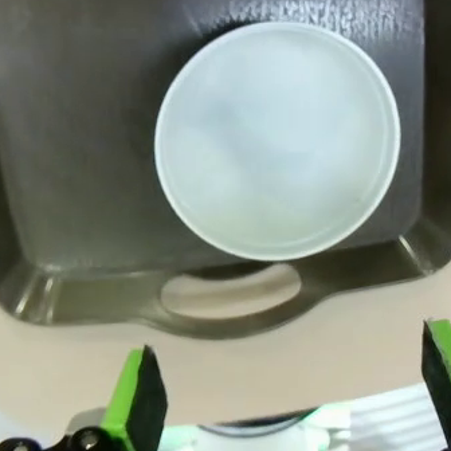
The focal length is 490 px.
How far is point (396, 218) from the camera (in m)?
0.319
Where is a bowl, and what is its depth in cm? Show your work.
Position in the image: (278, 141)
Endpoints: (277, 22), (277, 261)
Span in pixels = 261 − 22 = 239 px
Real span ≈ 13.8 cm
Distance from the camera = focal length × real span ÷ span in pixels = 490 × 13.8 ÷ 239 = 28.3 cm
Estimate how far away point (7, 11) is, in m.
0.225
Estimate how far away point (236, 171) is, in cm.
28.1
